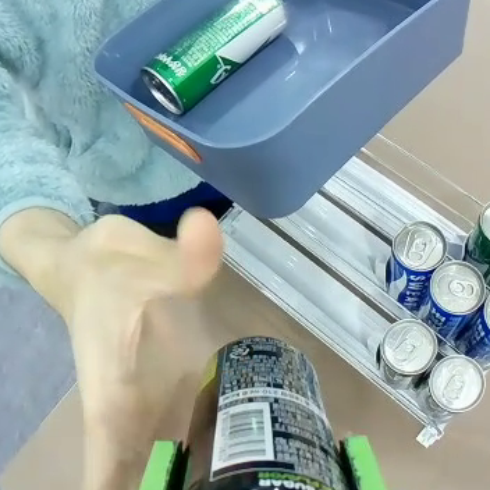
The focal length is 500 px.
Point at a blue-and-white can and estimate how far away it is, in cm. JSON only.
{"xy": [418, 247], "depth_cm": 45.2}
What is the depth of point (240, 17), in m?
0.373
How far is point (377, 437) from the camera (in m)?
0.541
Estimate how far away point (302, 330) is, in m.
0.591
